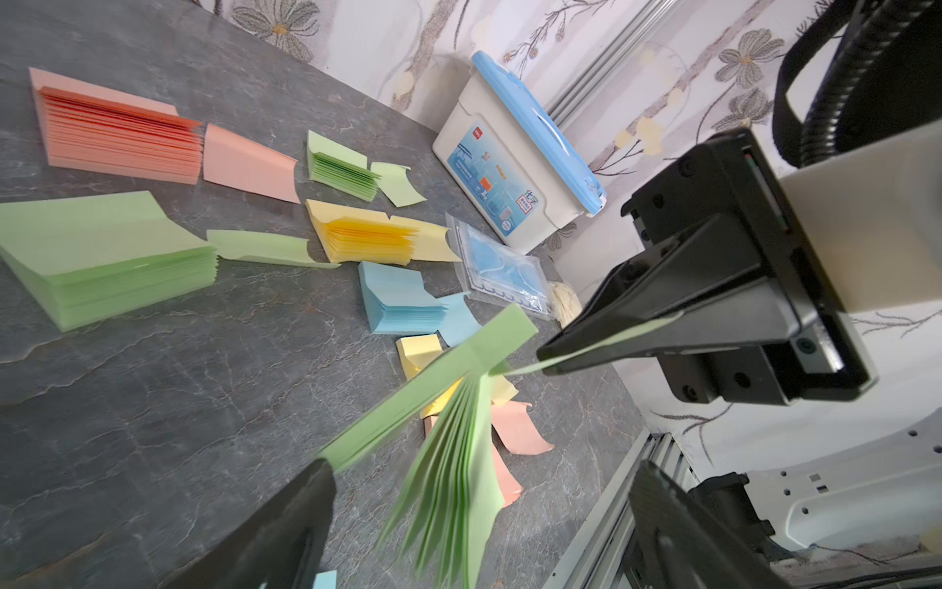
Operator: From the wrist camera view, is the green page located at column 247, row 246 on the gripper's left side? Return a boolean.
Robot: true
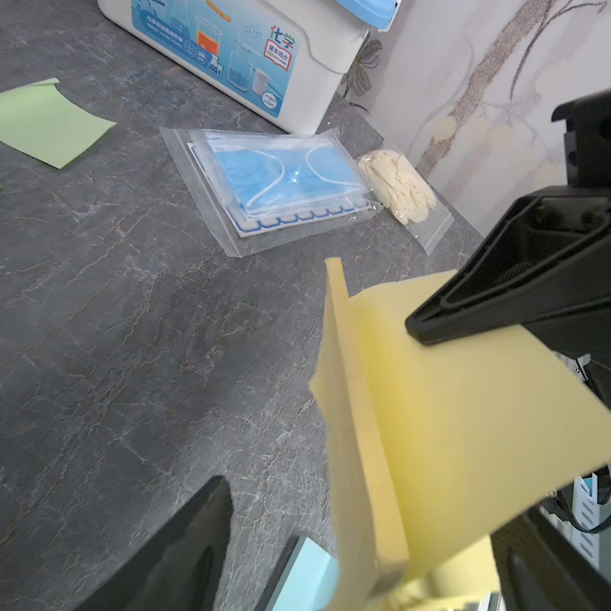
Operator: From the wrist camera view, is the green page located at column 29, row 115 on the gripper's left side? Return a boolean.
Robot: true
